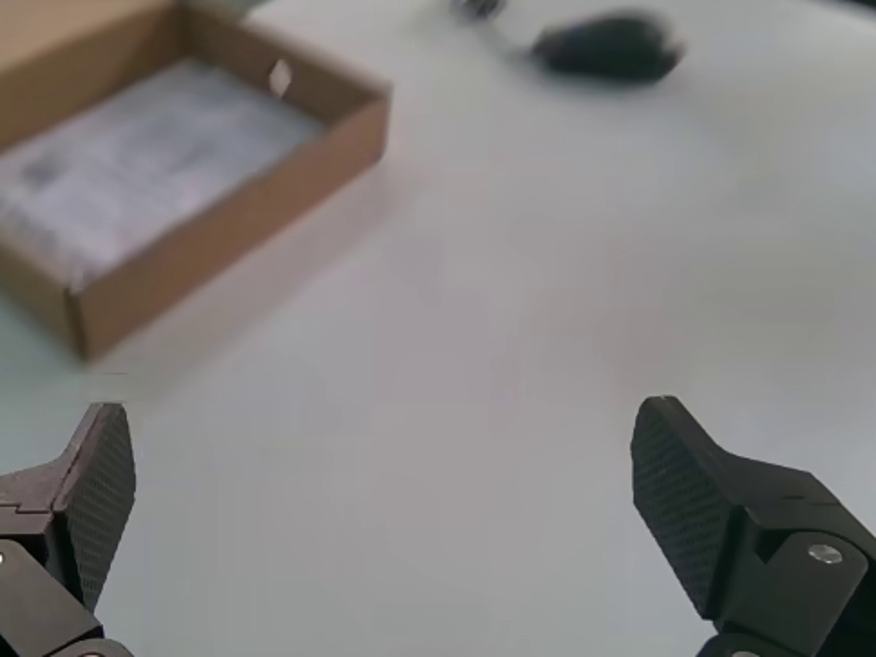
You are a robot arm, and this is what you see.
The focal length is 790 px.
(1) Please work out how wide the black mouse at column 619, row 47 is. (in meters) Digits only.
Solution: 0.051
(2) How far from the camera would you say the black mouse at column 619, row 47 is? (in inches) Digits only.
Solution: 24.7
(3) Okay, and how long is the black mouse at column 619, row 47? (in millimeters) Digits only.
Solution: 118
